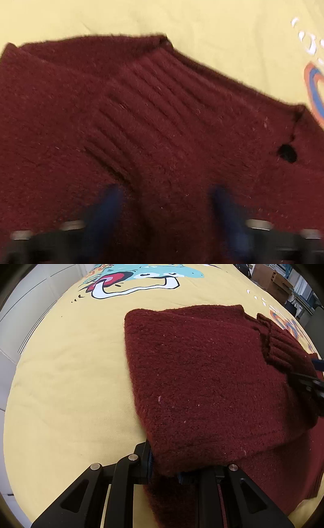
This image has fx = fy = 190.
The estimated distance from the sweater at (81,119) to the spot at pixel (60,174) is 45mm.
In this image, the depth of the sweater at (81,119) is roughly 138mm.
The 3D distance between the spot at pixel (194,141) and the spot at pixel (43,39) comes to 233mm.
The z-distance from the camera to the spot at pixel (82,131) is 132mm.
